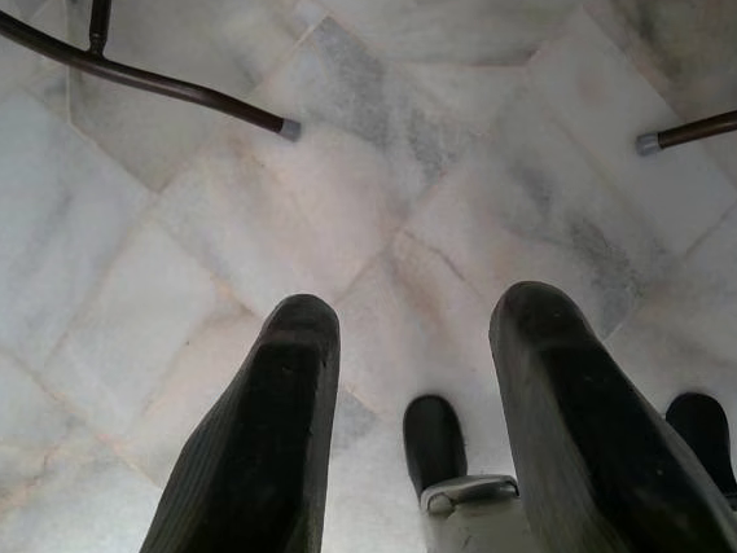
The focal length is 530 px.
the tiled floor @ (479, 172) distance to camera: 67.9 centimetres
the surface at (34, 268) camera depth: 71.0 centimetres
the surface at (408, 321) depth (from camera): 66.3 centimetres
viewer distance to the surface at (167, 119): 71.7 centimetres
